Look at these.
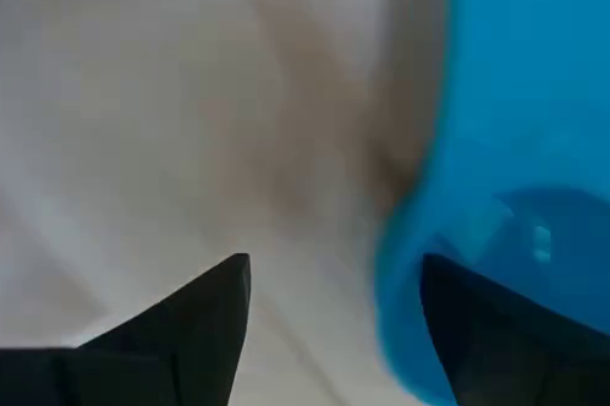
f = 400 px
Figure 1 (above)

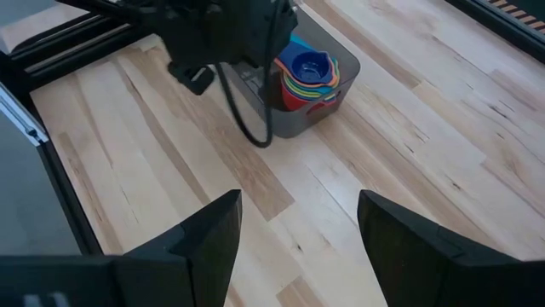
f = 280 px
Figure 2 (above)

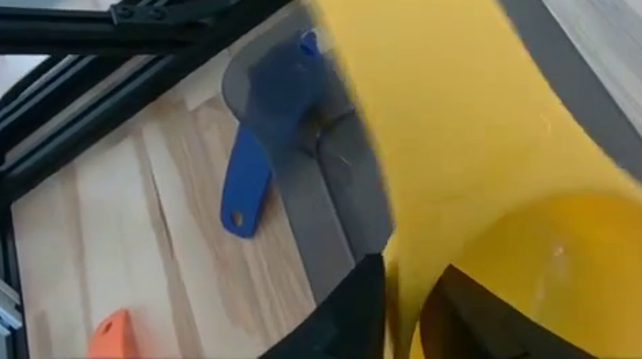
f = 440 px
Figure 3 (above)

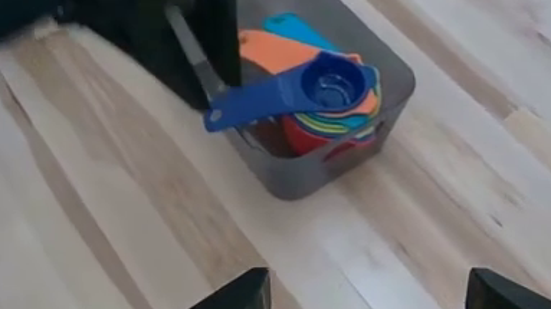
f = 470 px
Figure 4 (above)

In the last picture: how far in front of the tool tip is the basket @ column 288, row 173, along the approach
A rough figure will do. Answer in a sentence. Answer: The approach depth from the fingertips to the basket @ column 288, row 173 is about 0.26m.
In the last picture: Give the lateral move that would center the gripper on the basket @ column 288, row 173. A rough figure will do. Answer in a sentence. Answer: The horizontal offset in the image from the tool tip to the basket @ column 288, row 173 is 0.04m left.
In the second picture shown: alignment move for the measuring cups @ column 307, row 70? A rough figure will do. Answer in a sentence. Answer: To aim the arm at the measuring cups @ column 307, row 70, jog it 0.03m right and 0.03m up.
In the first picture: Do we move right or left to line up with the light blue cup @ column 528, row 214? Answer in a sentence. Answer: Compared with the jaws, the light blue cup @ column 528, row 214 is off to the right.
